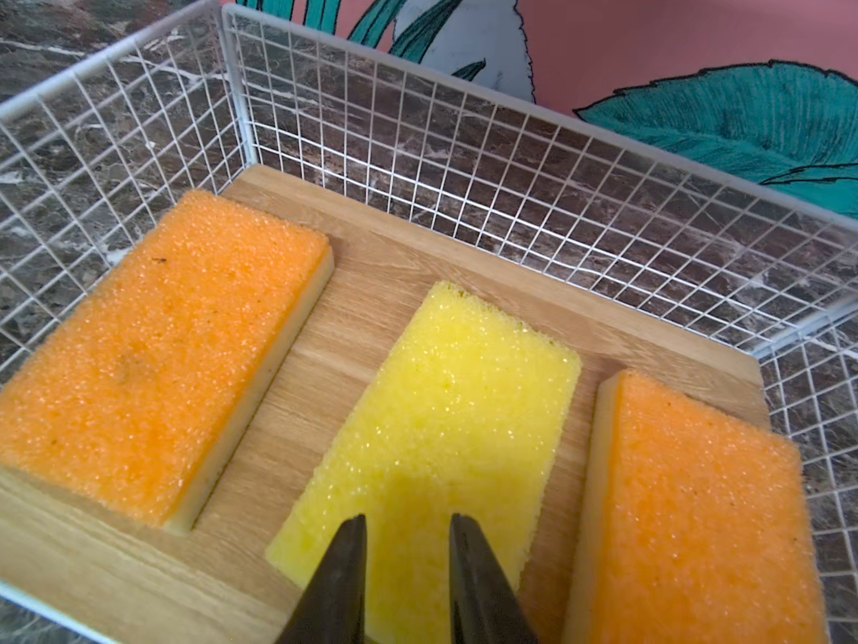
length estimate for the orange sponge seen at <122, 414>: 116 millimetres
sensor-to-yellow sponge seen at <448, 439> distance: 127 millimetres
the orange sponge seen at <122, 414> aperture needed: 73 millimetres
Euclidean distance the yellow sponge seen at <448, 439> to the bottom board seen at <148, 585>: 102 millimetres
